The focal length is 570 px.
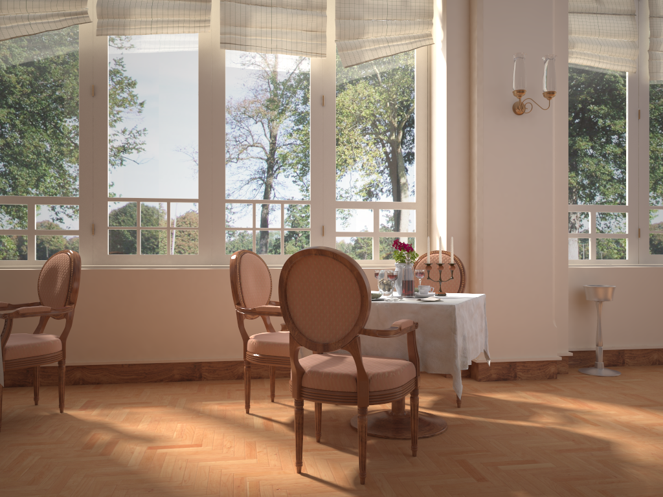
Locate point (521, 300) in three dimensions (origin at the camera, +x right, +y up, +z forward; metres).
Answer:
(1.36, -0.32, 4.12)

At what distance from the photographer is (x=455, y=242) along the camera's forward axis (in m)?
4.20

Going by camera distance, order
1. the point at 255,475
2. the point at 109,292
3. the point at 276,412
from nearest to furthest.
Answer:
1. the point at 255,475
2. the point at 276,412
3. the point at 109,292

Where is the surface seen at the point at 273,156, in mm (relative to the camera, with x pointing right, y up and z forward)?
(-438, 746, 4341)

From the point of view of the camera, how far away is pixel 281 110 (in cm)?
435

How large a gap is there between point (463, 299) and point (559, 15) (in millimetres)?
2726

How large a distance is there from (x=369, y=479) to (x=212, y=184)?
8.64ft

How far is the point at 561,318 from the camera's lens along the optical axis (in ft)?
14.2

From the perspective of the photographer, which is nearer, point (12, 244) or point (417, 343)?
point (417, 343)

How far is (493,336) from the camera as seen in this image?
4.08 metres

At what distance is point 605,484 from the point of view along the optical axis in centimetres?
224

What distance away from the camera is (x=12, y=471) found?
7.81 ft

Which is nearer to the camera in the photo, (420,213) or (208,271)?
(208,271)

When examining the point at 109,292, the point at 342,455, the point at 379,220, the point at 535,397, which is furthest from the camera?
the point at 379,220

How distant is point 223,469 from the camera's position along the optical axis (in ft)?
7.88

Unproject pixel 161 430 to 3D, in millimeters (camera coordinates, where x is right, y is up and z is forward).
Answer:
(-868, -896, 2934)

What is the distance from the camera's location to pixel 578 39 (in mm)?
4655

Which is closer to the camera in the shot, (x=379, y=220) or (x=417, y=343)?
(x=417, y=343)

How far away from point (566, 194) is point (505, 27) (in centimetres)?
130

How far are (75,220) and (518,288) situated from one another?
127 inches

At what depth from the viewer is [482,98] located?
4.08 metres

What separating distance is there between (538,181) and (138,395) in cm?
311

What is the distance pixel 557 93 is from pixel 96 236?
3.56m
